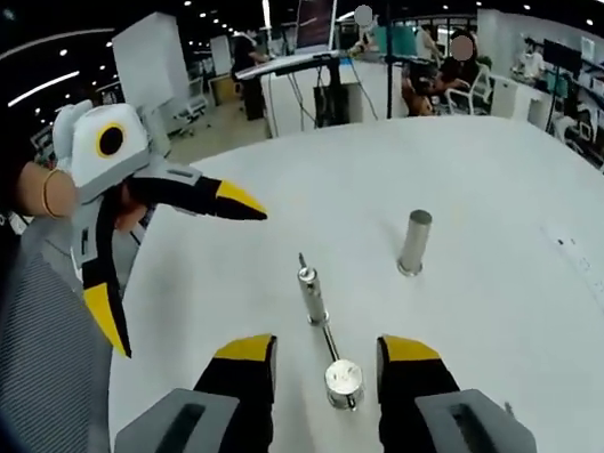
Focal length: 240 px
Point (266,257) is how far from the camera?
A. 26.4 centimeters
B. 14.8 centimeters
A
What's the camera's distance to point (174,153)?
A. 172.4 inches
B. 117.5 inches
B
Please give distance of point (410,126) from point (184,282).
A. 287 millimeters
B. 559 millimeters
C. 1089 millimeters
B
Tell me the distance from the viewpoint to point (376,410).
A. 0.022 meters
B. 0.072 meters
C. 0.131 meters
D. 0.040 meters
C
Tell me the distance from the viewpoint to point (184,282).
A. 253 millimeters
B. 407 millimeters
A
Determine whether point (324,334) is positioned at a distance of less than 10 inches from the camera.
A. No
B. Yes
B
